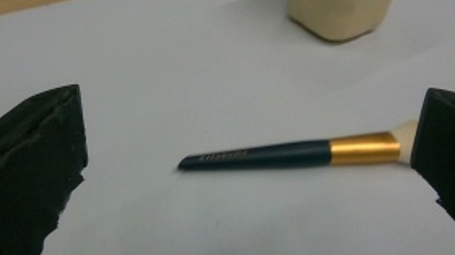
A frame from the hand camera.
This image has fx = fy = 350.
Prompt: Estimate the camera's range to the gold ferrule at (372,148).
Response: 23.1cm

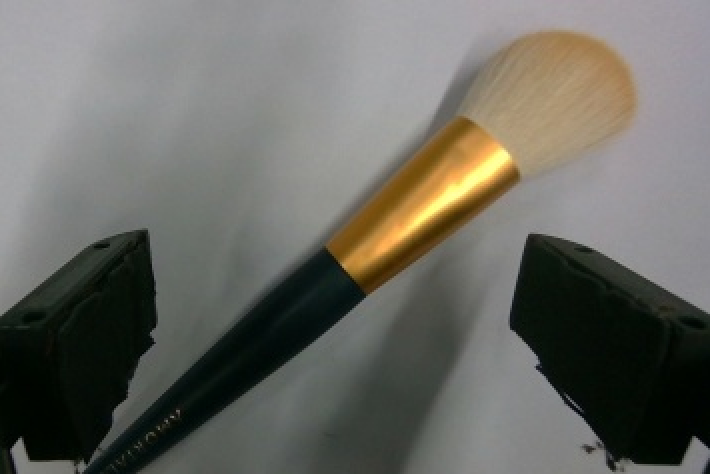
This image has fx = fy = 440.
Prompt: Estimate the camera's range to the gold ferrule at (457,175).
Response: 10.0cm

